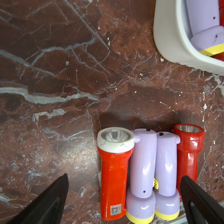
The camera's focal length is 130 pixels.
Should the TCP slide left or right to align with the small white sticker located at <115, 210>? left
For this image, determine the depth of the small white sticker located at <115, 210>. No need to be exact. 7 inches
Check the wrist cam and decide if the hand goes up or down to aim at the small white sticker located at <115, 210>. down
